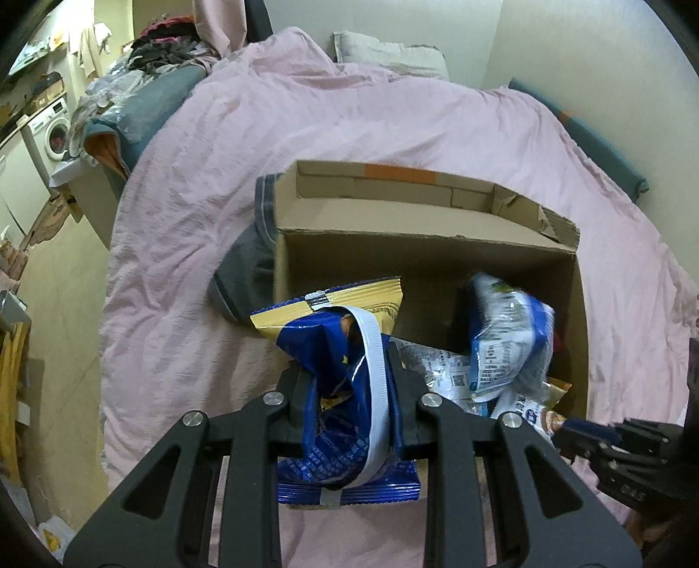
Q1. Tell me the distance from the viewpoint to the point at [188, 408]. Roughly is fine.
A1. Estimated at 8 inches.

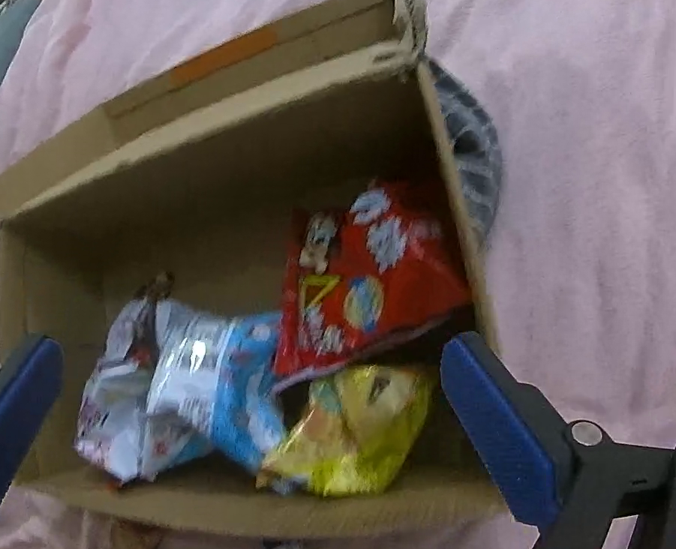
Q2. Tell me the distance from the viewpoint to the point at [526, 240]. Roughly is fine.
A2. Estimated at 10 inches.

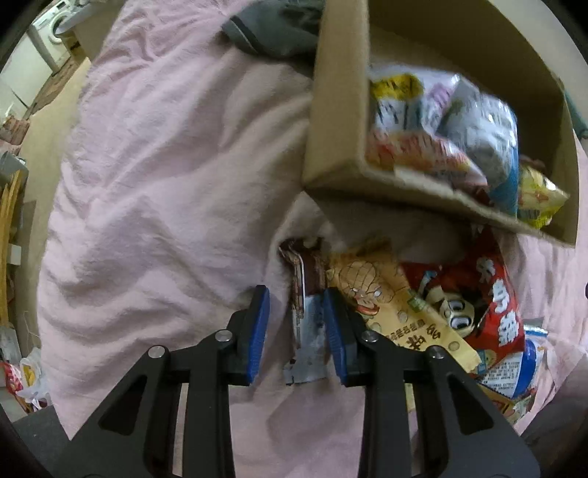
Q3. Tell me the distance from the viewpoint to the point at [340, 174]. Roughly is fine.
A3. Estimated at 3 inches.

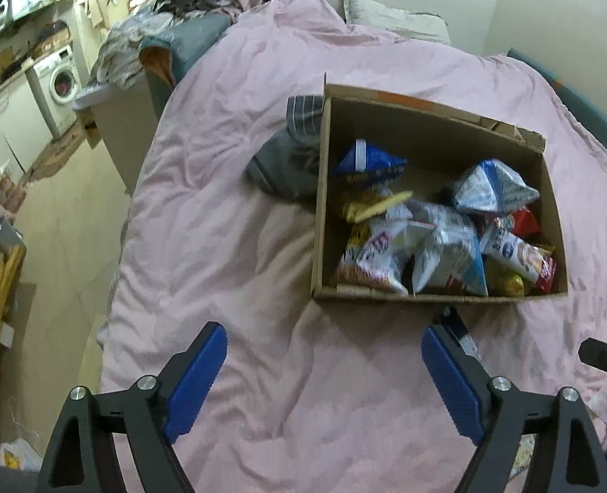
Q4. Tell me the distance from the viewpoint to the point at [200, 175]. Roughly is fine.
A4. Estimated at 15 inches.

